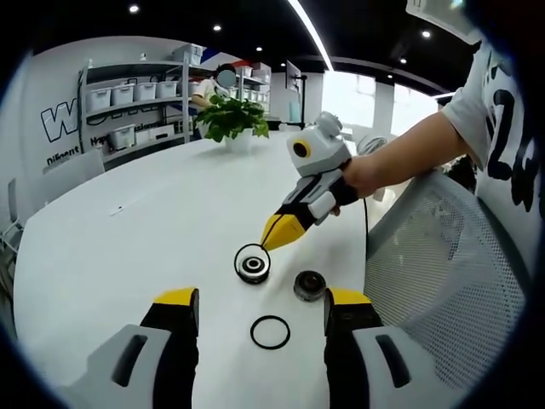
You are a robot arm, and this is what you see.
what depth is the spot at (290, 151) at
Answer in a sentence. Answer: Seen from the camera, the spot at (290, 151) lies at a depth of 252mm.
Find the depth of the spot at (345, 146). Answer in a sentence. Answer: The estimated depth of the spot at (345, 146) from the camera is 223mm.
What is the Euclidean distance between the spot at (164, 187) and the spot at (298, 104)? Answer in a sentence. Answer: In the real scene, the spot at (164, 187) and the spot at (298, 104) are separated by 2011mm, point to point.
Can you measure the spot at (339, 295) to the spot at (272, 345)? Answer in a sentence. Answer: Going straight from the spot at (339, 295) to the spot at (272, 345) covers 126mm.
How far is the spot at (164, 187) from where the picture was taken? Answer in a sentence. Answer: The spot at (164, 187) is at a depth of 503mm.
